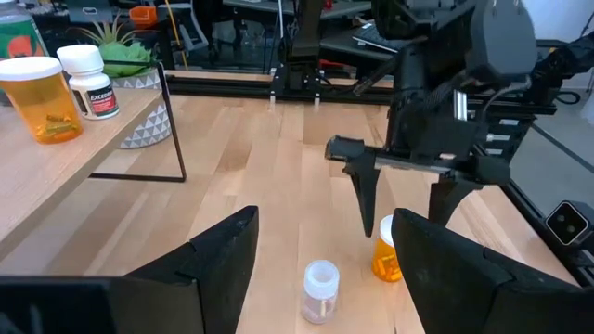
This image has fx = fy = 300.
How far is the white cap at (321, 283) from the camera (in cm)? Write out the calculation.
Real size ≈ 3.4 cm
Endpoints: (321, 260), (321, 299)
Apparent size = 299 - 260 = 39 px
Distance from the camera = focal length * real size / apparent size = 300 * 3.4 / 39 = 26.2 cm
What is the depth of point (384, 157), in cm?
31.2
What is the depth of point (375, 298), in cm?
33.0
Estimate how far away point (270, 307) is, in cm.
31.4
